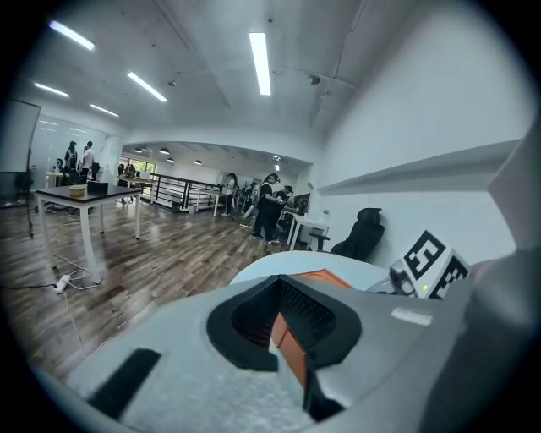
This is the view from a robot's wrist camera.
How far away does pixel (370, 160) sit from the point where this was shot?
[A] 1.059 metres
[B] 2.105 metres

A

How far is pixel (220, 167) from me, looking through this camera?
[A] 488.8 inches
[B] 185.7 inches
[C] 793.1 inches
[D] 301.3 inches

B

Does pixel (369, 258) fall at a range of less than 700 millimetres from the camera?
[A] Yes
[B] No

B

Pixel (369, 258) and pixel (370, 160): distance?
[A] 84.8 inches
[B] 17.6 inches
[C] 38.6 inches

C

